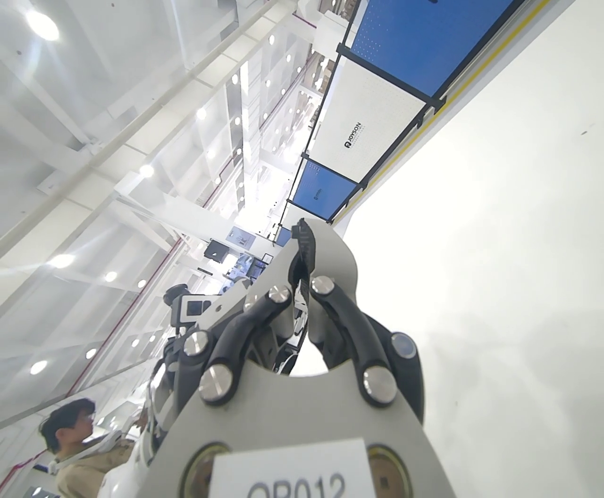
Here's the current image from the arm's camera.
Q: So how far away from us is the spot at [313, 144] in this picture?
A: Around 2.82 metres.
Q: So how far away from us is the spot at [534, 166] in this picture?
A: Around 0.20 metres.
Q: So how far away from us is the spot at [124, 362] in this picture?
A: Around 7.15 metres.
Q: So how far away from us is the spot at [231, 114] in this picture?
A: Around 7.30 metres.
